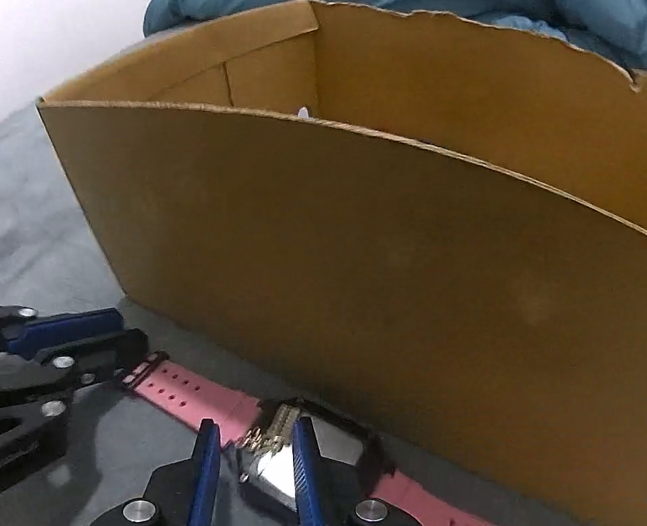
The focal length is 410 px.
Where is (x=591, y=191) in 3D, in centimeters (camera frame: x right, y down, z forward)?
(16.4, -5.0, 21.2)

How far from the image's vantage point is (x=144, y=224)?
13.9 centimetres

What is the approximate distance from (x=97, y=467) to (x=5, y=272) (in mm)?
147

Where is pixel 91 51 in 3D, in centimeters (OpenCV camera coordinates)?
(-74.0, -77.3, 113.3)

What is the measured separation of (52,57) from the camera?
1.027 m

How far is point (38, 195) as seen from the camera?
0.265 m

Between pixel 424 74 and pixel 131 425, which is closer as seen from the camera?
pixel 131 425

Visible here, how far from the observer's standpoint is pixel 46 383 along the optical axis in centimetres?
11.3

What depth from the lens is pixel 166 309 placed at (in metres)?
0.176

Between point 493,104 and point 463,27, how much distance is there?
0.158 feet

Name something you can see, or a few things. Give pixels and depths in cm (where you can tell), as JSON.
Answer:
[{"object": "watch", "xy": [344, 441], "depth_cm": 12.5}, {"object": "box", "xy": [383, 294]}]

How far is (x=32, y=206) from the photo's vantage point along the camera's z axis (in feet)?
0.826

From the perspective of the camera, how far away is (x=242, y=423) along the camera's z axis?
14.2 centimetres

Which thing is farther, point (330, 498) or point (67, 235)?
point (67, 235)

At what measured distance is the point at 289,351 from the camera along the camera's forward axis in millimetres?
144

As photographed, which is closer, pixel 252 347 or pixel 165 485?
pixel 165 485

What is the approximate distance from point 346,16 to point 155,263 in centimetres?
19.9

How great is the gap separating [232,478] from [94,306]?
0.369ft
